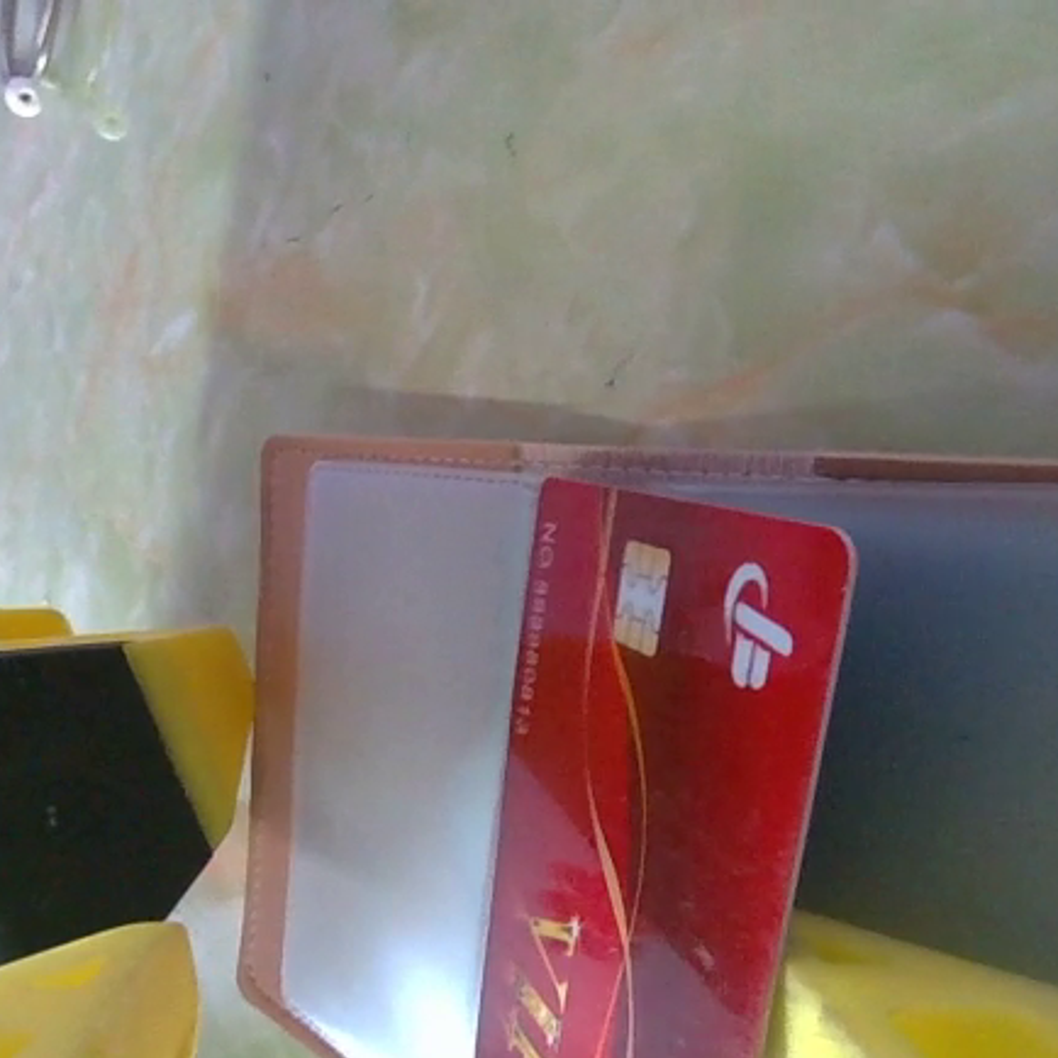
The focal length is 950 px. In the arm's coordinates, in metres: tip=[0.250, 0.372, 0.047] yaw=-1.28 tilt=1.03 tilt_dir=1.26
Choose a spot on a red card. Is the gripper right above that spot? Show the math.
Red card: pixel (664, 808)
Where the gripper would land: (556, 933)
Error right in the image ≈ 0.017 m
Error up in the image ≈ 0.015 m
Image right, in the arm's axes = (cos(yaw), sin(yaw)) = (cos(-1.28), sin(-1.28)) = (0.287, -0.958)
Image up, in the arm's axes = (-sin(yaw), cos(yaw)) = (0.958, 0.287)
Move = error right × image right + error up × image up = 0.017 × (0.287, -0.958) + 0.015 × (0.958, 0.287) = (0.019, -0.012) m
New position = tip + move = (0.250, 0.372) + (0.019, -0.012) = (0.269, 0.360) m
Length of the move = √(0.019² + (-0.012)²) = 0.022 m
Lined up (within 0.02 m)? 0.022 ≥ 0.02, so no
